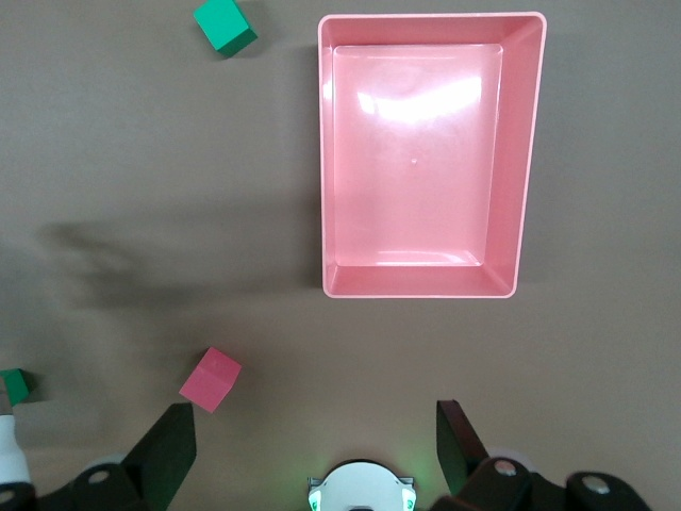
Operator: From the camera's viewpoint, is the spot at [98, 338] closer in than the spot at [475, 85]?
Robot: No.
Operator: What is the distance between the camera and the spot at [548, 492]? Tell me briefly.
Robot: Maybe 10.1 centimeters.
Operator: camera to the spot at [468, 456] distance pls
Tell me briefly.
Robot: Somewhere near 11.3 centimeters.
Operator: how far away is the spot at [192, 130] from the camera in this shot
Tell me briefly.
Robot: 56.2 centimeters from the camera.
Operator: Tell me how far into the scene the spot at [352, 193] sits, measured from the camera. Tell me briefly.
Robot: Roughly 58.2 centimeters from the viewpoint.
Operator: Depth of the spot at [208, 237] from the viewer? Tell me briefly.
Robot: Close to 60.6 centimeters.
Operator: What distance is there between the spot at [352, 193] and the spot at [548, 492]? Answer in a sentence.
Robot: The distance is about 50.4 centimeters.
